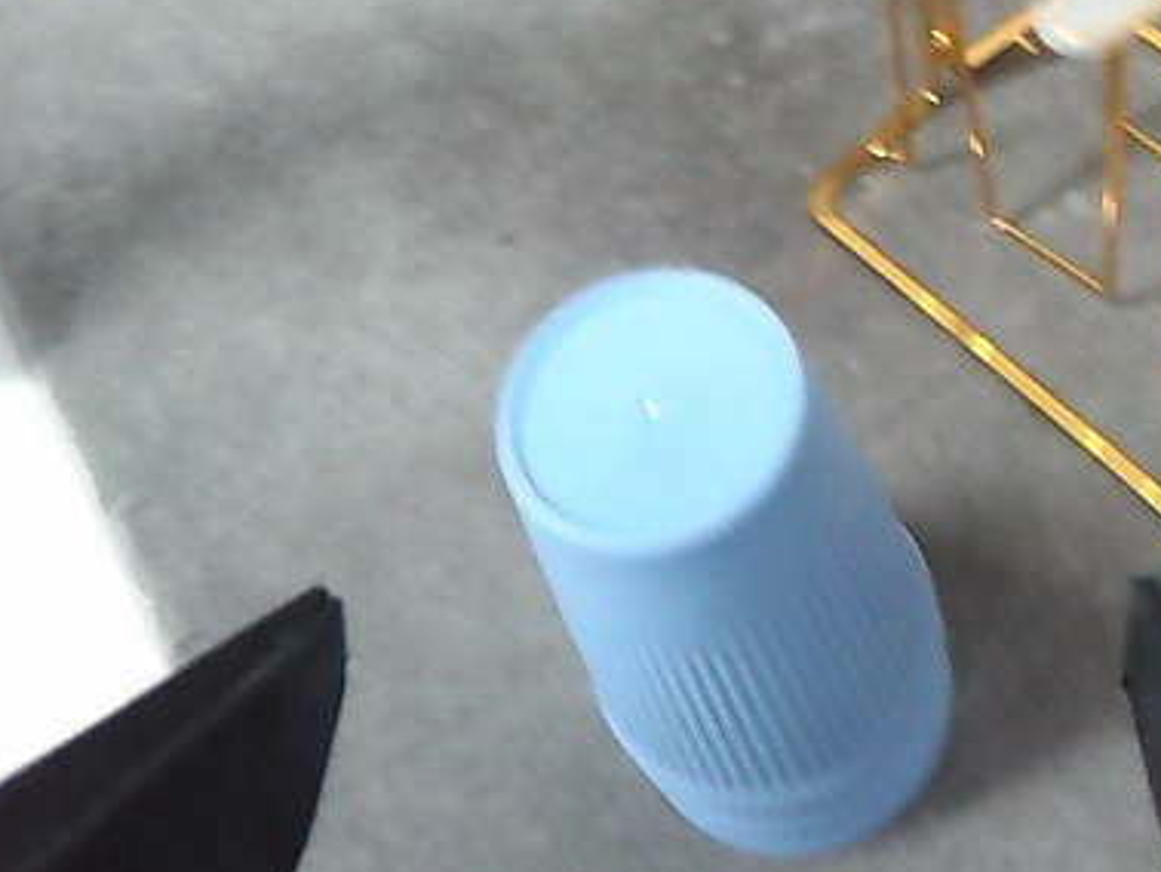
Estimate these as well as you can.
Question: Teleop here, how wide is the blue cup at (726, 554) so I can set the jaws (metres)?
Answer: about 0.069 metres

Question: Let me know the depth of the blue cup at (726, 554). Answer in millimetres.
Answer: about 240 millimetres

